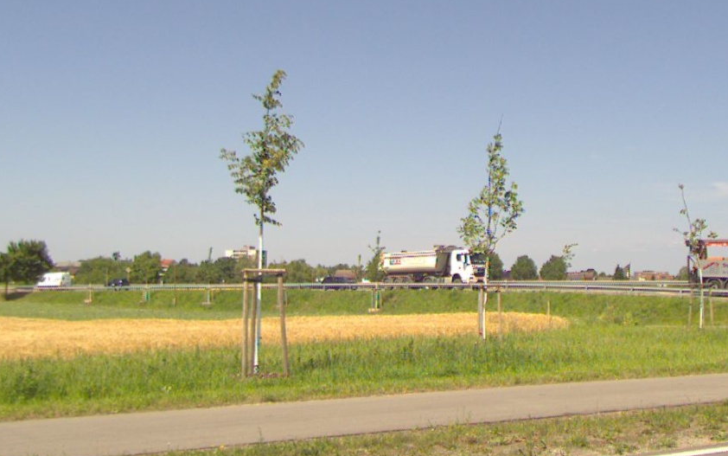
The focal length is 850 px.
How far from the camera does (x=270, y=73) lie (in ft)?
46.9

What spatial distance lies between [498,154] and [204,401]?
15.6 m

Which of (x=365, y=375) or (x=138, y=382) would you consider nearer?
(x=138, y=382)

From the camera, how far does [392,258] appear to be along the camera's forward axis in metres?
75.6

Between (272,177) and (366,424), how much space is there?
5941mm

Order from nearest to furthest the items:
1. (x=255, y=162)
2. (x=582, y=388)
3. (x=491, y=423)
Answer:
1. (x=491, y=423)
2. (x=582, y=388)
3. (x=255, y=162)

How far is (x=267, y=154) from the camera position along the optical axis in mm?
13652

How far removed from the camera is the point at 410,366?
14.2 metres

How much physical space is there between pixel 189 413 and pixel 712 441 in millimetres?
5741

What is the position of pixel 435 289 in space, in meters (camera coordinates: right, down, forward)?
(5.64, 4.62, 66.04)

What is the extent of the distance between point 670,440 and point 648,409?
1.56m

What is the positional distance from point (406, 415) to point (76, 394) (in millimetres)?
4753

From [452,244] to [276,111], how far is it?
55721 millimetres

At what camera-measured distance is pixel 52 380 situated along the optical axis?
38.8 ft

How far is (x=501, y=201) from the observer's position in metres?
24.8

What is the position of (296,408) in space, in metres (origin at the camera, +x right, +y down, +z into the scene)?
(-0.79, 2.08, 10.18)

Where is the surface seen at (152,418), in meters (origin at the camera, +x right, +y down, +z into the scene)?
(-2.34, 2.05, 9.56)

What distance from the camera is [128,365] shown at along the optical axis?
12931 mm

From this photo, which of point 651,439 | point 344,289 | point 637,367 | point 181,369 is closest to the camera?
point 651,439

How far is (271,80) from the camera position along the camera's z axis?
564 inches

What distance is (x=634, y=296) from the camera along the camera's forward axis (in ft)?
163

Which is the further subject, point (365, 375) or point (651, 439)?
point (365, 375)

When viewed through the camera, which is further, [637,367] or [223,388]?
[637,367]
